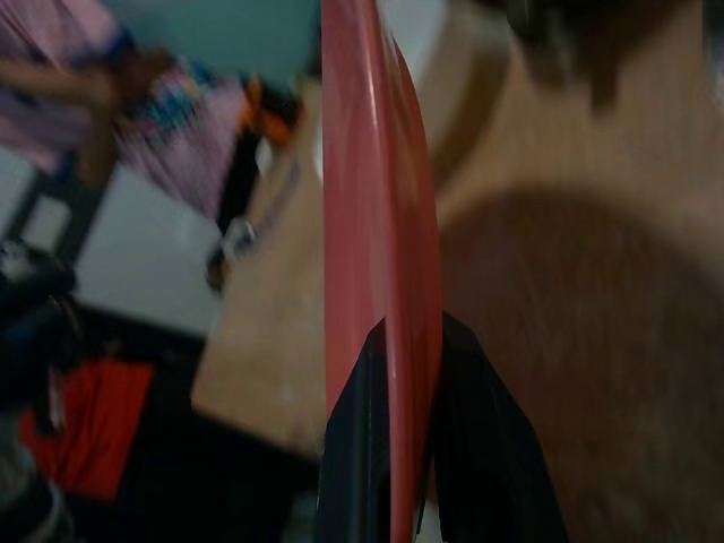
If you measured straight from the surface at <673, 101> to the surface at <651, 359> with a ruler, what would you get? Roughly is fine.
Roughly 9 cm

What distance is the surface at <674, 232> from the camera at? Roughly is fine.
Roughly 15 cm

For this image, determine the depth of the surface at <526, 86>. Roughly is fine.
Roughly 24 cm

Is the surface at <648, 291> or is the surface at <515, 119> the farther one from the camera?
The surface at <515, 119>

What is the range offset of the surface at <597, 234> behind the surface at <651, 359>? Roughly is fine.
Roughly 3 cm

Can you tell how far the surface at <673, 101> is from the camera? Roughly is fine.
Roughly 16 cm

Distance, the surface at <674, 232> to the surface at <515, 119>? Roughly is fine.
Roughly 11 cm

